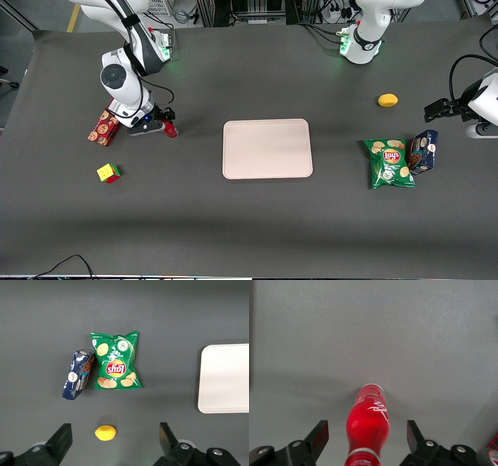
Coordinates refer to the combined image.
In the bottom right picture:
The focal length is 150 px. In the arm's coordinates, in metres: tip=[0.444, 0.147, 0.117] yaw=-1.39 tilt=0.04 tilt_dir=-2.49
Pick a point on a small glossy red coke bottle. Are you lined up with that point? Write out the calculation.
Small glossy red coke bottle: at (368, 421)
Going straight down, the gripper lands at: (365, 424)
Error right in the picture ≈ 0.002 m
Error up in the picture ≈ 0.001 m
Picture right, in the arm's axes = (cos(yaw), sin(yaw)) = (cos(-1.39), sin(-1.39)) = (0.180, -0.984)
Picture up, in the arm's axes = (-sin(yaw), cos(yaw)) = (0.984, 0.180)
Move = error right × picture right + error up × picture up = 0.002 × (0.180, -0.984) + 0.001 × (0.984, 0.180) = (0.001, -0.002) m
Goal = tip + move = (0.444, 0.147) + (0.001, -0.002) = (0.445, 0.145) m
Length of the move = √(0.001² + (-0.002)²) = 0.002 m
Lined up (within 0.02 m)? 0.002 < 0.02, so yes
